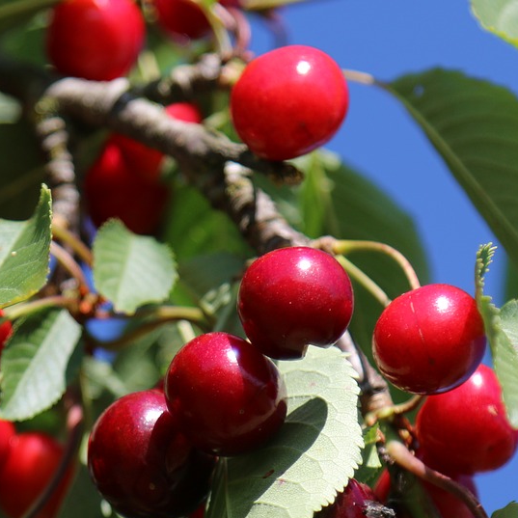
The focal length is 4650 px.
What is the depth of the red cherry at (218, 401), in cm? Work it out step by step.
Edges: (223, 332), (223, 456)
Physical size ≈ 2.2 cm
Size in the image = 456 − 332 = 124 px
Depth = focal length × physical size ÷ size in the image = 4650 × 2.2 ÷ 124 = 82.5 cm
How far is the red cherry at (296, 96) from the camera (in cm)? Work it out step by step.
Edges: (229, 101), (349, 101)
Physical size ≈ 2.2 cm
Size in the image = 349 − 229 = 120 px
Depth = focal length × physical size ÷ size in the image = 4650 × 2.2 ÷ 120 = 85.2 cm
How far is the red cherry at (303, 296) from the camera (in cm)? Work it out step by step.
Edges: (237, 303), (354, 303)
Physical size ≈ 2.0 cm
Size in the image = 354 − 237 = 117 px
Depth = focal length × physical size ÷ size in the image = 4650 × 2.0 ÷ 117 = 79.5 cm
